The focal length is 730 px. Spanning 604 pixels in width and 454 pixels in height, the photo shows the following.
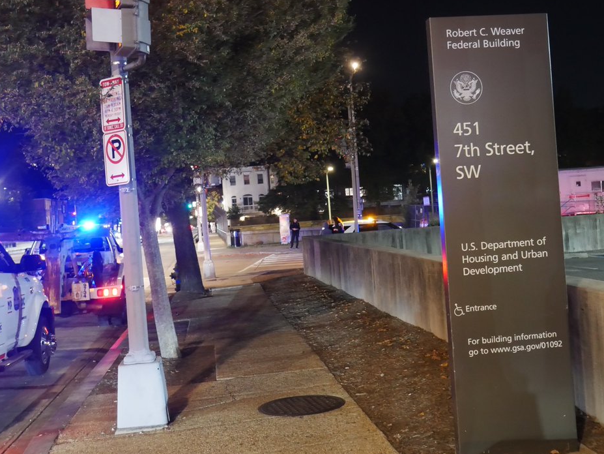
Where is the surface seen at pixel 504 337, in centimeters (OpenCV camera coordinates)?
(151, 82, 551)

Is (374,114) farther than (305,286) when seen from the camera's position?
Yes

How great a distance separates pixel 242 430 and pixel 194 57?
4917mm

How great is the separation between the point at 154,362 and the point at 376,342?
393cm

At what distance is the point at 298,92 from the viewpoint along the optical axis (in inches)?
467

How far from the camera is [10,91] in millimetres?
9479

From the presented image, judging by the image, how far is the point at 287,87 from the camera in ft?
36.4

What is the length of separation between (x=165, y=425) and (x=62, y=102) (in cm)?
447

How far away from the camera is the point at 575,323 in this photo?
644cm

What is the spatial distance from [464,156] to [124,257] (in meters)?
3.78

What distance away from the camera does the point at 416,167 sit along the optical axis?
243ft

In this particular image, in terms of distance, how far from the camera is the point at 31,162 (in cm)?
1159

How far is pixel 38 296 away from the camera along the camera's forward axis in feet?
33.9

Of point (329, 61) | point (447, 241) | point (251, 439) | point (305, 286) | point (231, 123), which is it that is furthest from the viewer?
point (305, 286)

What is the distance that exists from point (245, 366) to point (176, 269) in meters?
11.3

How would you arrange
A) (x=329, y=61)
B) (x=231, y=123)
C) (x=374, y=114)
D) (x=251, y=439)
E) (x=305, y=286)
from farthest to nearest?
(x=374, y=114), (x=305, y=286), (x=329, y=61), (x=231, y=123), (x=251, y=439)

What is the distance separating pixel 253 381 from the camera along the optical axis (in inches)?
353

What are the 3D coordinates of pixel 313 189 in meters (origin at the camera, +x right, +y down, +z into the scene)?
(1.19, -3.81, 74.42)

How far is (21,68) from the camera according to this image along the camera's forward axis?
9376mm

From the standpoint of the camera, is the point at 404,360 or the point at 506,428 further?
the point at 404,360

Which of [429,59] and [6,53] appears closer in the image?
[429,59]

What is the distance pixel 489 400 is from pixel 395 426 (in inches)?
54.8

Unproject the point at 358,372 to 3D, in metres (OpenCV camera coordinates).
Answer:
(0.68, 1.75, 8.91)
